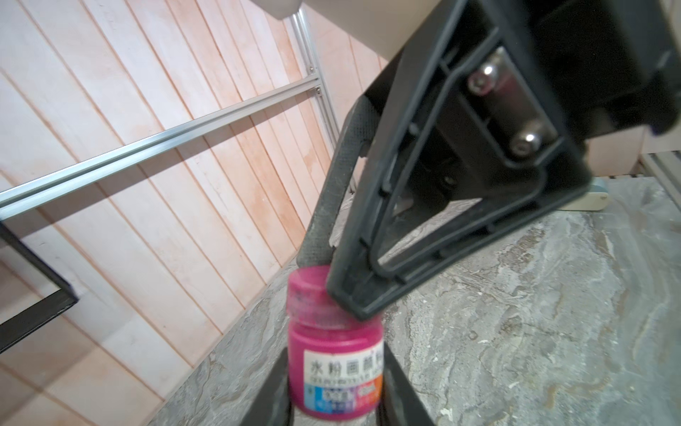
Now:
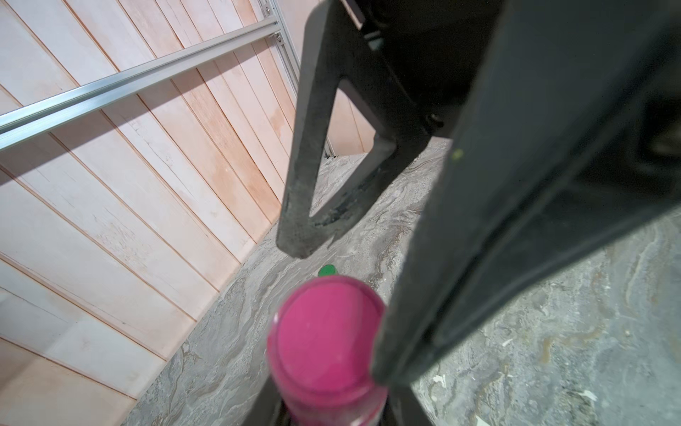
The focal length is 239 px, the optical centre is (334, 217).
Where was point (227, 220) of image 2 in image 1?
[259, 244]
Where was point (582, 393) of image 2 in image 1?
out of view
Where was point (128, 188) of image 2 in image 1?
[185, 210]
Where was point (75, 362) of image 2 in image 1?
[123, 356]
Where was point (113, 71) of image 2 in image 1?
[188, 119]
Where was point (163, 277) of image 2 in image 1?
[201, 289]
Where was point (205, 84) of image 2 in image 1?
[255, 127]
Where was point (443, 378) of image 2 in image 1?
[450, 412]
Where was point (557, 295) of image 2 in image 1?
[565, 345]
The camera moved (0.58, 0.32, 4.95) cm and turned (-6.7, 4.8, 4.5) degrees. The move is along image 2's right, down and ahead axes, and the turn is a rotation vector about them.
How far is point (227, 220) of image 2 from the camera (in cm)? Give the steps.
In image 1: (259, 244)
Lens distortion: small
Corrected for the turn = (259, 244) rotated by (6.7, -4.8, -4.5) degrees = (238, 223)
Shift in x = 238 − 227 = 11 px
Pixels from centre = 238 − 334 = -96 px
Depth = (focal length × move right − pixels from centre × move ahead) ÷ shift = (239 × 0.58 − (-96) × 4.95) ÷ 11 = (138.62 − (-475.2)) ÷ 11 = 613.82 ÷ 11 = 55.8 cm
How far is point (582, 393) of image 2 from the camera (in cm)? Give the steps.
In image 1: out of view, so can't triangulate
Depth by eye ≈ 21.2 cm
